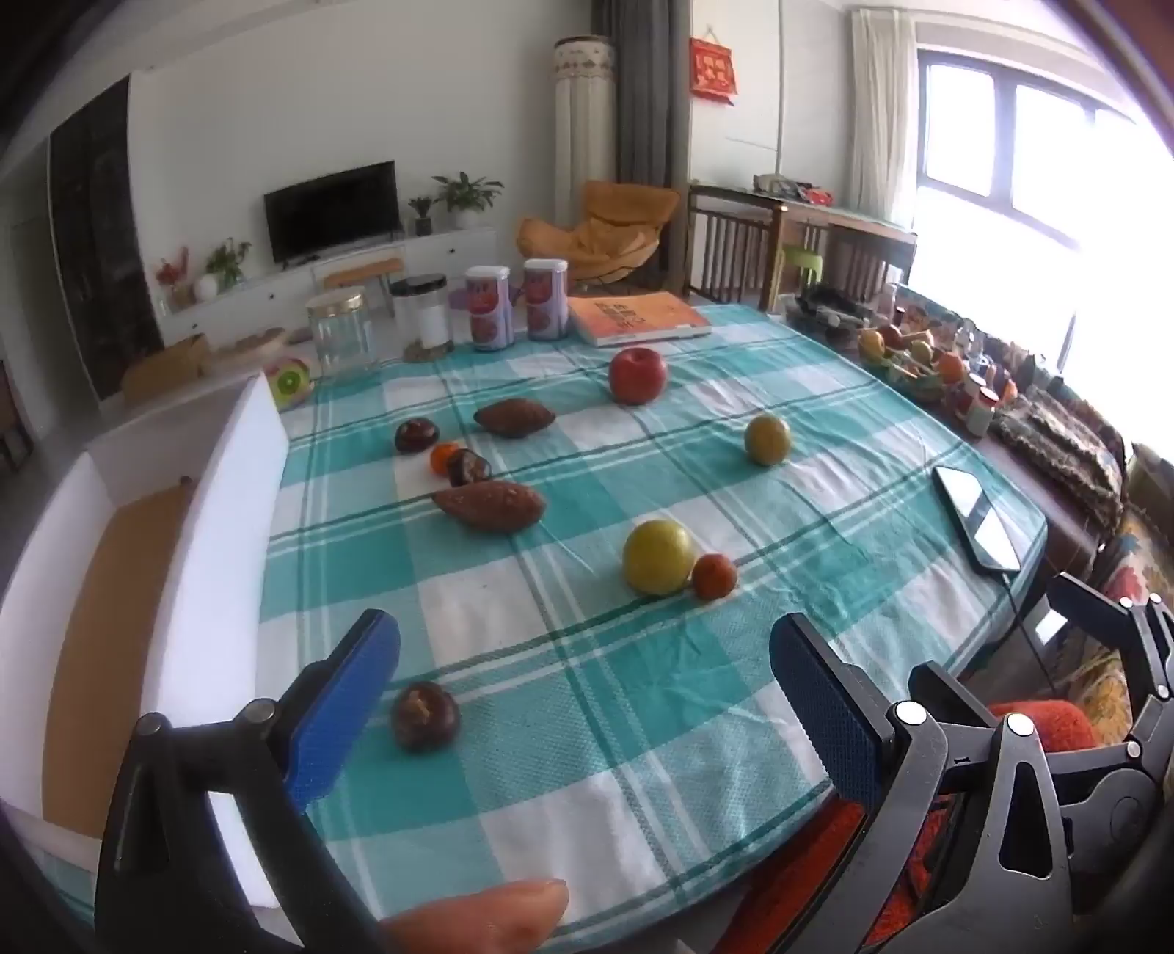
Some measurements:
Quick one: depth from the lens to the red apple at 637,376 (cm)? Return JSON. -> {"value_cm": 48.3}
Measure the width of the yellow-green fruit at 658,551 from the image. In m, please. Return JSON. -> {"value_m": 0.048}
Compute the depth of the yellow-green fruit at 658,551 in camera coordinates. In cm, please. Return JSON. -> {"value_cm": 29.4}
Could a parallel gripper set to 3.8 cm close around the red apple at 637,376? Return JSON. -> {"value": false}
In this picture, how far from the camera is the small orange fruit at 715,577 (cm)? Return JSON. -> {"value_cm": 29.7}
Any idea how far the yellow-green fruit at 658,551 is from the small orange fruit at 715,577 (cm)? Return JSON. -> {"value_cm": 4.6}
